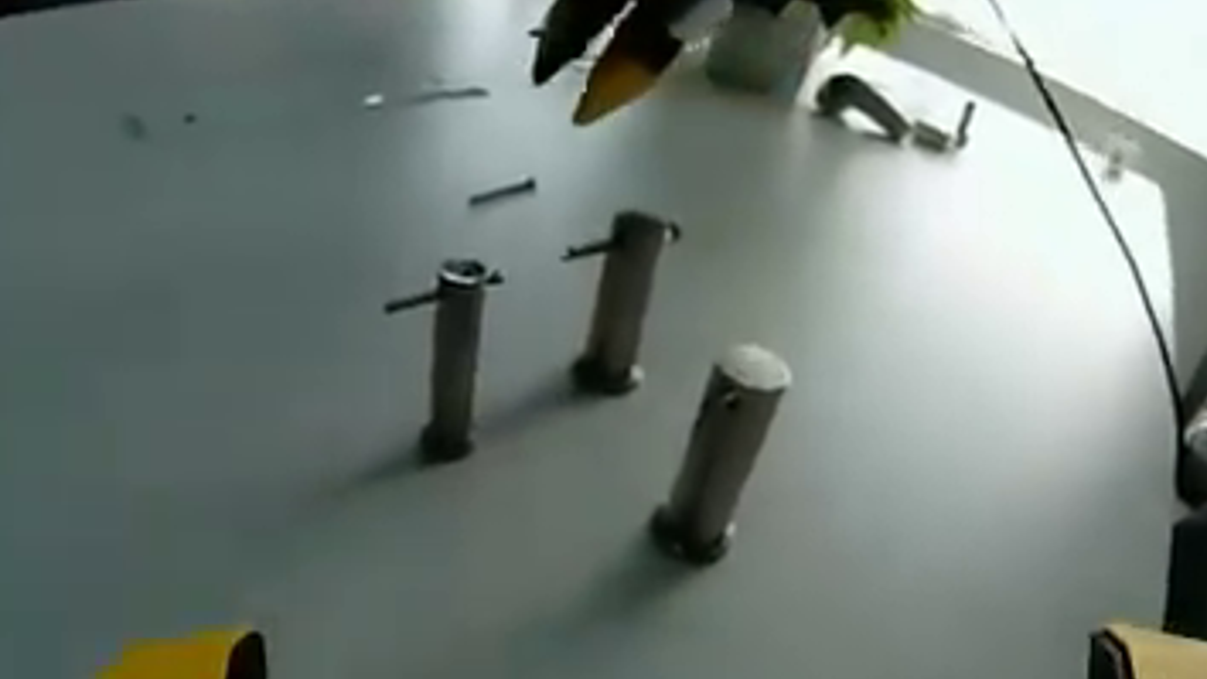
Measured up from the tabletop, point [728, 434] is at 50 millimetres.
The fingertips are 57 millimetres off the tabletop.
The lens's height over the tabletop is 163 millimetres.
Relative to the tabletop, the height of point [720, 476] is 35 millimetres.
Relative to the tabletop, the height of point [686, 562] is 0 millimetres.
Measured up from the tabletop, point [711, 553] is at 0 millimetres.
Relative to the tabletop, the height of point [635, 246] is 61 millimetres.
